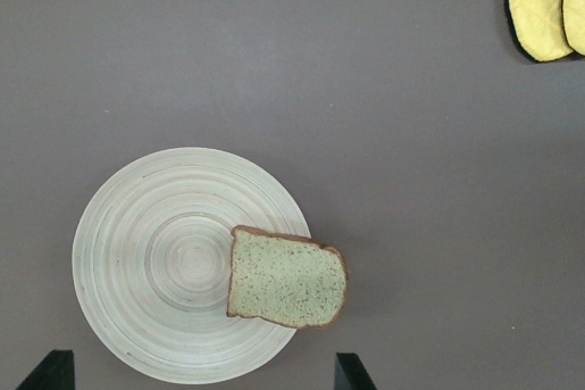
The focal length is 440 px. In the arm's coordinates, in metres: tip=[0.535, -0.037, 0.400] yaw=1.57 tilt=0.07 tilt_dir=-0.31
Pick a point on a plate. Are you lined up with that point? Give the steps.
Plate: at (151, 270)
Spot straight below the gripper: (232, 197)
Error right in the picture ≈ -0.106 m
Error up in the picture ≈ -0.094 m
Picture right, in the arm's axes = (cos(yaw), sin(yaw)) = (cos(1.57), sin(1.57)) = (0.001, 1.000)
Picture up, in the arm's axes = (-sin(yaw), cos(yaw)) = (-1.000, 0.001)
Move = error right * picture right + error up * picture up = -0.106 * (0.001, 1.000) + (-0.094) * (-1.000, 0.001) = (0.094, -0.106) m
Goal = tip + move = (0.535, -0.037) + (0.094, -0.106) = (0.629, -0.143) m
Distance to move = sqrt(0.094^2 + (-0.106)^2) = 0.142 m
Lined up (within 0.02 m)? 0.142 >= 0.02, so no
